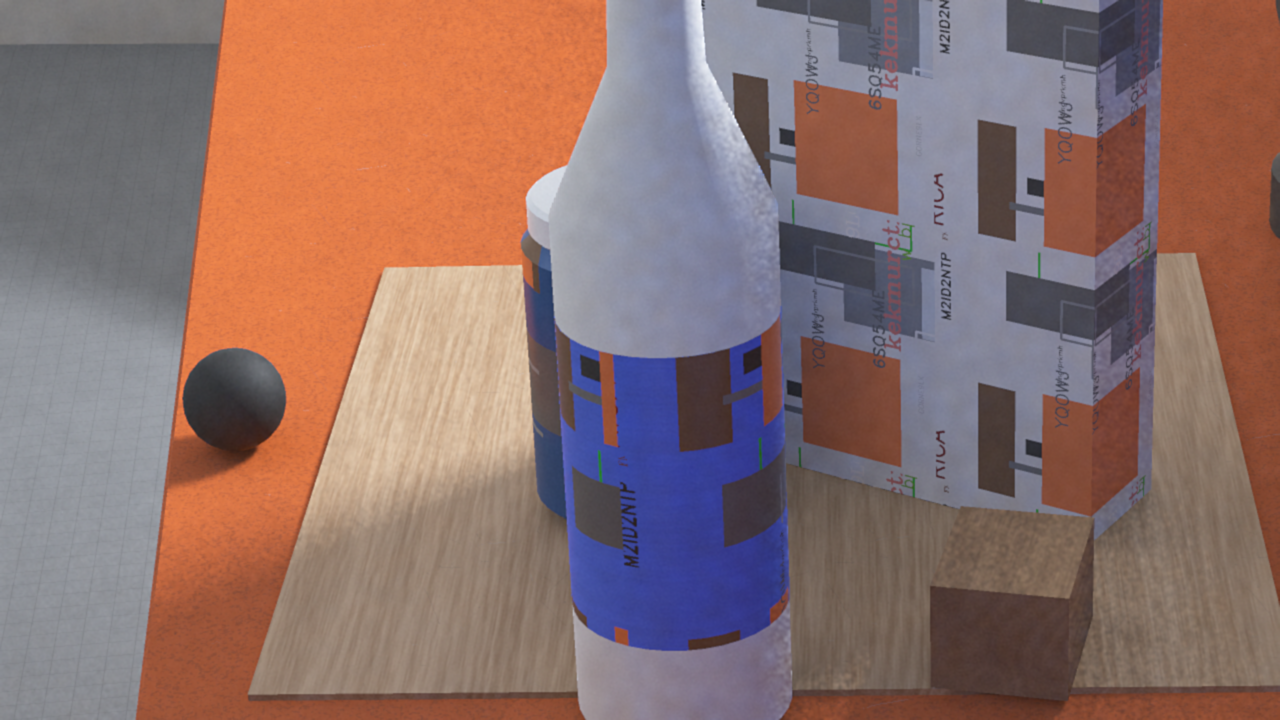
**Question:** Give me the range from the camera to the block at pixel (1012, 603).
**Answer:** 1.13 m

**Question:** I'm wondering how far the block at pixel (1012, 603) is from the ball at pixel (234, 399).
**Answer:** 0.36 m

**Question:** is the spot at (684, 419) nearer to camera compared to the spot at (171, 393)
**Answer:** Yes

**Question:** For this image, is the ball at pixel (234, 399) less than 1.8 m away from the camera?
**Answer:** Yes

**Question:** depth from camera for the spot at (991, 1)
**Answer:** 1.17 m

**Question:** What distance is the spot at (247, 498) from the camera at?
**Answer:** 1.31 m

**Question:** Would the spot at (1104, 574) be farther from the viewpoint than the spot at (484, 261)?
**Answer:** No

**Question:** please estimate depth for the spot at (1211, 348)
**Answer:** 1.39 m

